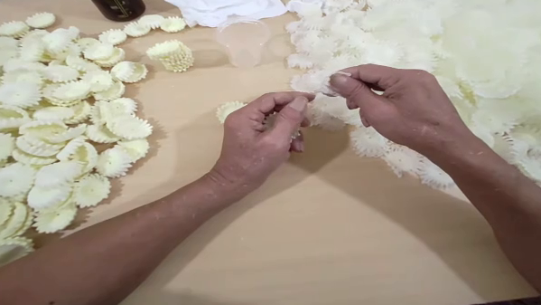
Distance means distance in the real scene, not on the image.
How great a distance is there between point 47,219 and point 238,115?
246mm

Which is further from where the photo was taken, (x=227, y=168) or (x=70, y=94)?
(x=70, y=94)

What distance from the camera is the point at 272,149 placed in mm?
265

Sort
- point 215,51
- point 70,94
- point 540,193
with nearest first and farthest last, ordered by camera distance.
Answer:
point 540,193 < point 70,94 < point 215,51

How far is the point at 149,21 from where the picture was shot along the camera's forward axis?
382 mm

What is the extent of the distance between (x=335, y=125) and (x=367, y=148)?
0.051 m

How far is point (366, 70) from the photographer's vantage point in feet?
0.836

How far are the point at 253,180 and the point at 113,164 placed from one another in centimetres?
16.8

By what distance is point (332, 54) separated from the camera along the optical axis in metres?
0.364

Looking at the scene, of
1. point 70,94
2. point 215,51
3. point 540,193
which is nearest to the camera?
point 540,193

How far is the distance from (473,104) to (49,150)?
484 mm

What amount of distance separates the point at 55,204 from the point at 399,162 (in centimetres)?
37.3

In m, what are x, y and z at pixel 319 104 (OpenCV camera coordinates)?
(0.062, -0.078, 0.351)

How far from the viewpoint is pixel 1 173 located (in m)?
0.295

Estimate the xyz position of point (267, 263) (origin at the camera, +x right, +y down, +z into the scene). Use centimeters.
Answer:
(-0.4, 13.2, 32.6)

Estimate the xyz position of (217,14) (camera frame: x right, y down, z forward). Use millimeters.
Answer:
(-85, -288, 397)

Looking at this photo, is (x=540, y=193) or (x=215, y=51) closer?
(x=540, y=193)

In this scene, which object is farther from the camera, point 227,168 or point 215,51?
point 215,51

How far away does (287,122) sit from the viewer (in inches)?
10.72

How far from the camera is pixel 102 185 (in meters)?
0.332

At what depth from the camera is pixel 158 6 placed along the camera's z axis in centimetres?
40.6

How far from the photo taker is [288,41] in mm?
396

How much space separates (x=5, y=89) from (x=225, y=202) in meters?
0.298
